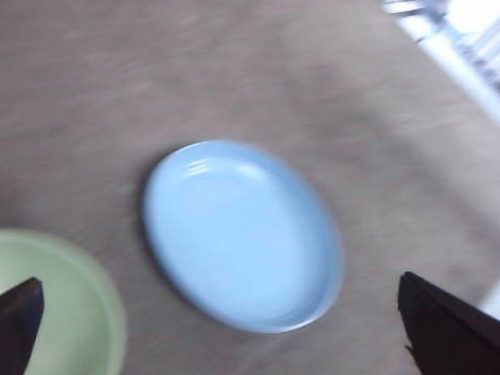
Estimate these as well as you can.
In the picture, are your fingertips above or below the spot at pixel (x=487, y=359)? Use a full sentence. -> In the picture, the fingertips are above the spot at pixel (x=487, y=359).
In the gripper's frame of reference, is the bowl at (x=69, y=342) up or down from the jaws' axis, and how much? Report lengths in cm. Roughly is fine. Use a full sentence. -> The up/down offset of the bowl at (x=69, y=342) from the tool axis, in the gripper's own frame, is 16 centimetres down.
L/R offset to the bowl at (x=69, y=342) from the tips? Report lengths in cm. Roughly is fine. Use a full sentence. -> The off-center distance of the bowl at (x=69, y=342) from the gripper centerline is 11 centimetres left.
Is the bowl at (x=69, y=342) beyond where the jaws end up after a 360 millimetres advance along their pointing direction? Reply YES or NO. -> NO
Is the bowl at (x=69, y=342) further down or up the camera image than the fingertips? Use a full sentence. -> In the camera image, the bowl at (x=69, y=342) appears further down.
